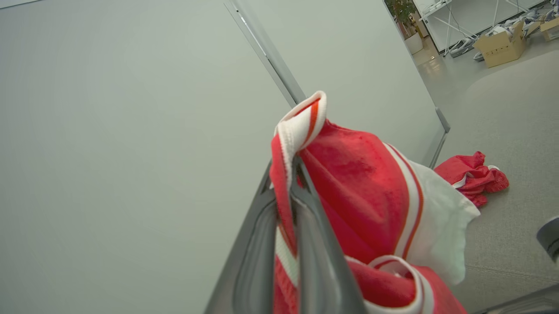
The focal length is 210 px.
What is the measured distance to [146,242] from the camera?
16.10 inches

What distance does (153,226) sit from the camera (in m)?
0.42

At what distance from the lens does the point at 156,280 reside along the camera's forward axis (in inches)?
16.05

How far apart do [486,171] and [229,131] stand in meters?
0.60

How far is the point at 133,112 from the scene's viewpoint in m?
0.43

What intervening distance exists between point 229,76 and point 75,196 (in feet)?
1.37

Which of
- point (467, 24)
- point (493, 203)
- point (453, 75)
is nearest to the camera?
point (493, 203)

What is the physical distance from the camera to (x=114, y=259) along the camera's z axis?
1.232ft

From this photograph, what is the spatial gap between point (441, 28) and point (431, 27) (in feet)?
0.44

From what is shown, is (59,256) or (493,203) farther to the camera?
(493,203)

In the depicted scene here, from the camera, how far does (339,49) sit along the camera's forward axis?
871 mm

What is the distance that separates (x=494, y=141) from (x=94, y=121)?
0.98m

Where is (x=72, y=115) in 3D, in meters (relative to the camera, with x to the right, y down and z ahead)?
(-0.381, -0.063, 0.372)

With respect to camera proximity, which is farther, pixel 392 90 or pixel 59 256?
pixel 392 90

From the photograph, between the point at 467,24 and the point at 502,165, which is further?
the point at 467,24

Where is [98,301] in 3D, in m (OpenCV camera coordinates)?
(-0.321, 0.270, 0.352)

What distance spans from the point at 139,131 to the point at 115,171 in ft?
0.29

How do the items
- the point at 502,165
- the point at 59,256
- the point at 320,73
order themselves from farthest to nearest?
the point at 320,73 > the point at 502,165 > the point at 59,256

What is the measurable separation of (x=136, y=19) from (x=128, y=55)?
0.09 m

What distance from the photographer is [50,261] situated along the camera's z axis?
1.064ft

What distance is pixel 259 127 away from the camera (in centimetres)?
60.0

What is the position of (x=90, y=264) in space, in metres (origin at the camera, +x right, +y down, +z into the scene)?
(-0.335, 0.203, 0.354)

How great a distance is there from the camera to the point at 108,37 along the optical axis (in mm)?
421
